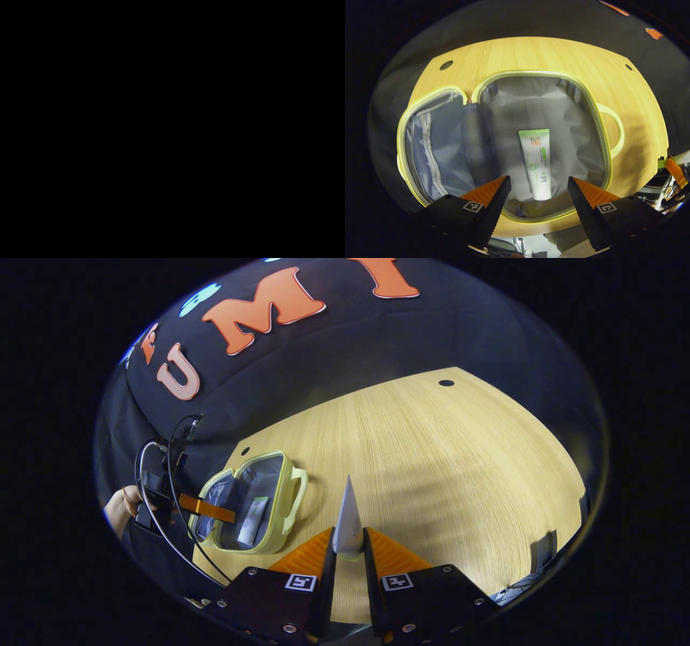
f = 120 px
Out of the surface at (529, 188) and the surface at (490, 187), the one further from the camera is the surface at (529, 188).
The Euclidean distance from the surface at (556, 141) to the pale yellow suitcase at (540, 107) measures 0.093 meters.
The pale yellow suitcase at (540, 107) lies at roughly 0.249 meters from the camera.
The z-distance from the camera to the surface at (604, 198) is 0.065 meters.
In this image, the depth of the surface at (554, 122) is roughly 0.242 meters.
